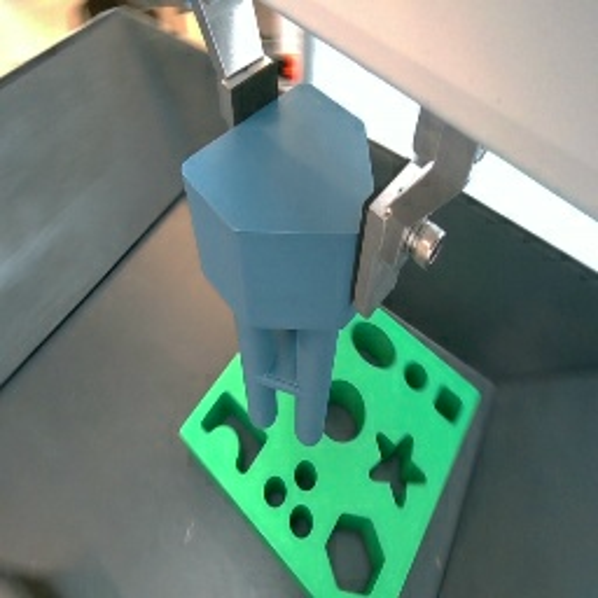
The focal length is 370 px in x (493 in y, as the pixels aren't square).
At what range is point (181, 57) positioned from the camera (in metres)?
0.514

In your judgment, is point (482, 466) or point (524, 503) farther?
point (482, 466)

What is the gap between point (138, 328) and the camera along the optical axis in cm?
47.4

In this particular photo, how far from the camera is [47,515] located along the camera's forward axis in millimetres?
375

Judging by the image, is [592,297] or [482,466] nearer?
[592,297]

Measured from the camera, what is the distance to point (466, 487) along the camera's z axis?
1.319 ft

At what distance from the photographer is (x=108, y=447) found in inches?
16.03

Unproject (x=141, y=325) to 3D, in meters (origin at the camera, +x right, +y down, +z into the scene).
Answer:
(-0.198, 0.027, 0.476)

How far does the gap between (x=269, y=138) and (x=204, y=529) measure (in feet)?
1.093

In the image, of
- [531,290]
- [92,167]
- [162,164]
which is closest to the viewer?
[531,290]

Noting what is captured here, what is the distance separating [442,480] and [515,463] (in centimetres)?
9.0

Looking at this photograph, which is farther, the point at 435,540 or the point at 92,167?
the point at 92,167

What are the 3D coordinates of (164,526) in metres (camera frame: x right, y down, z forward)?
(-0.132, 0.177, 0.375)

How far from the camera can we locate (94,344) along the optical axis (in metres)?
0.462

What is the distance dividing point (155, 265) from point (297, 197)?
0.437 metres

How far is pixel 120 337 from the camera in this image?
467 millimetres

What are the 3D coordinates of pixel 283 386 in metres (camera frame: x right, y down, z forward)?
(-0.005, 0.038, 0.211)

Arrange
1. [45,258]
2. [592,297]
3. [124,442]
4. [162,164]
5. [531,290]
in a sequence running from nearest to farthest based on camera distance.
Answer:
[592,297] < [531,290] < [124,442] < [45,258] < [162,164]

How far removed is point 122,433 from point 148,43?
0.416m

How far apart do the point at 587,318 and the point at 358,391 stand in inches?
9.18

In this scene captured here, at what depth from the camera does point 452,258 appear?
41.8cm

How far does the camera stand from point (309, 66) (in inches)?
19.49

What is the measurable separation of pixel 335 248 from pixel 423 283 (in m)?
0.363
